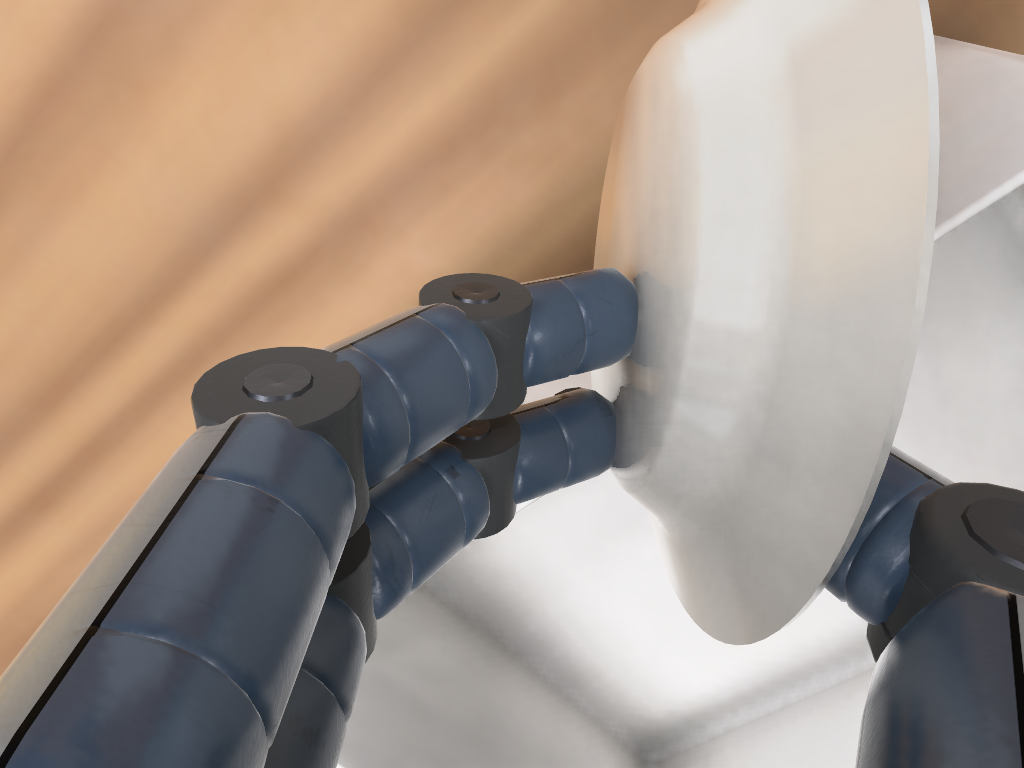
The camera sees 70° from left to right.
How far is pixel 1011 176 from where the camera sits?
0.146 m

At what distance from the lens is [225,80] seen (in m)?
0.249

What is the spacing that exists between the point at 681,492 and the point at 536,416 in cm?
2.7

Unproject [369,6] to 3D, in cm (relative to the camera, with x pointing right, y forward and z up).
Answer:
(-4.6, 23.5, 12.2)

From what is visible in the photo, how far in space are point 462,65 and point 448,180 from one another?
0.039m

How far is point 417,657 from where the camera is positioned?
326 millimetres

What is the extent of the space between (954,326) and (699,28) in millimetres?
228

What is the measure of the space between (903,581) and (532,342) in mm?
54

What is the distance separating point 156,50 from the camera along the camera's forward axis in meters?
0.245

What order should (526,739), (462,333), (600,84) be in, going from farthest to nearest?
(526,739), (600,84), (462,333)

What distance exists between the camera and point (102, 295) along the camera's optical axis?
0.294 metres

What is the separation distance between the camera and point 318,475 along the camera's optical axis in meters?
0.069

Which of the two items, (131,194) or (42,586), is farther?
(42,586)

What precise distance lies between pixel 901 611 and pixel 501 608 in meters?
0.305

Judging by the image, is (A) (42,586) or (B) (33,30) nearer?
(B) (33,30)

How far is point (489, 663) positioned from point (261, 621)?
1.086 ft

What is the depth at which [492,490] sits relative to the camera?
11.2 centimetres

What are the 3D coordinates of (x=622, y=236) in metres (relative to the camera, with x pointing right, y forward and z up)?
(0.019, 0.127, 0.026)

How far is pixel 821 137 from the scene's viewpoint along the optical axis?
3.08 inches

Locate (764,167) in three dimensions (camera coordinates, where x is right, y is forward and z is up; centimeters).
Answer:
(2.9, 8.4, 2.5)

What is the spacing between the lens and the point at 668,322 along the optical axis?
0.307 ft

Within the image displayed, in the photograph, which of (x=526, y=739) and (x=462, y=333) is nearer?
(x=462, y=333)

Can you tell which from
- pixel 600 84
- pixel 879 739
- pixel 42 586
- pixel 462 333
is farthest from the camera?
pixel 42 586
